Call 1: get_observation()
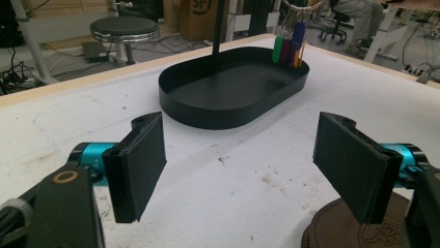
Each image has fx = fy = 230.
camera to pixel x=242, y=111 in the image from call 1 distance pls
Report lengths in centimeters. ~27.8 cm
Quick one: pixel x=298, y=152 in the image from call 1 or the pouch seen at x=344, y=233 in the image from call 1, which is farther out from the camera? Pixel x=298, y=152 in the image from call 1
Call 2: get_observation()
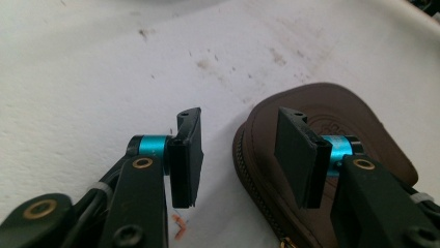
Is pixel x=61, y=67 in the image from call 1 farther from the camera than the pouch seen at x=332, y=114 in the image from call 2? Yes
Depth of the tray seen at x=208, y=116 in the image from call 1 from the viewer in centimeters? ~27.0 cm
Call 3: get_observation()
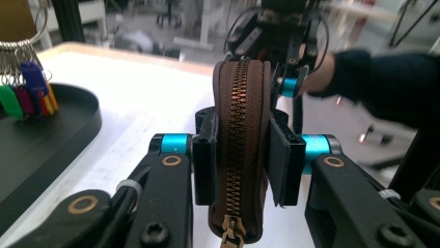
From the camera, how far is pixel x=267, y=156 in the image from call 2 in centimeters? ~10.5 cm
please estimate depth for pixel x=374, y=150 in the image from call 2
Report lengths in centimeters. ~13.6 cm
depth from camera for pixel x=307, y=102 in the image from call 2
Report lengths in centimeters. ~13.9 cm
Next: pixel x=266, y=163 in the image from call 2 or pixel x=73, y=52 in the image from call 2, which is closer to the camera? Pixel x=266, y=163 in the image from call 2
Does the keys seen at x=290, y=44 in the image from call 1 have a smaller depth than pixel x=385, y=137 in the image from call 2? No
